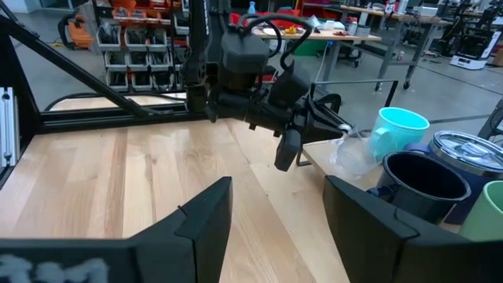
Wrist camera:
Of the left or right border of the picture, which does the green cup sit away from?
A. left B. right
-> A. left
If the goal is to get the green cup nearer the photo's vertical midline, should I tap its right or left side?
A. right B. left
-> A. right
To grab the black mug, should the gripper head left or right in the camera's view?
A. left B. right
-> B. right
